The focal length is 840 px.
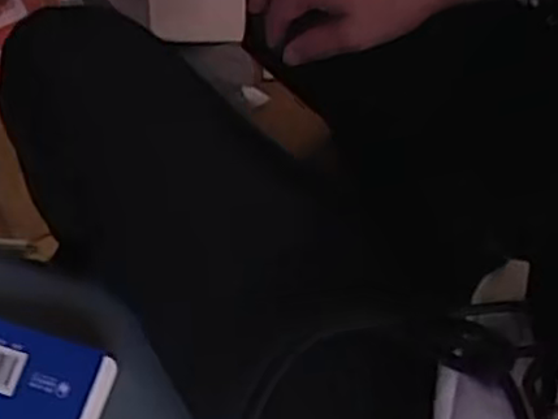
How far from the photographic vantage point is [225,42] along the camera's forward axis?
94.1 cm

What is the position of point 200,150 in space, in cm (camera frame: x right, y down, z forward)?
(-4.9, -3.6, 52.2)

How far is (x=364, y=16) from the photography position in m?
0.52

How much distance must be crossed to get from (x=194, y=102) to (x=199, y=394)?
18.2 centimetres

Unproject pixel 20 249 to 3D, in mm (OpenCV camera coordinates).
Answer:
(-273, 41, 863)

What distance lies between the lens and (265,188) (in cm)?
52.4

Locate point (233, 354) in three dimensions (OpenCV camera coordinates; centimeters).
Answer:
(-2.9, 9.1, 51.7)

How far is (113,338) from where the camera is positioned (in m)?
0.51

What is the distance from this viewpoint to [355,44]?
1.774 feet

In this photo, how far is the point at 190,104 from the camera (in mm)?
524

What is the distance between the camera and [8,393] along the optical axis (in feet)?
1.56

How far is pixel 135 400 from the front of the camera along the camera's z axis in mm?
502

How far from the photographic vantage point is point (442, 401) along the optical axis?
0.38 m
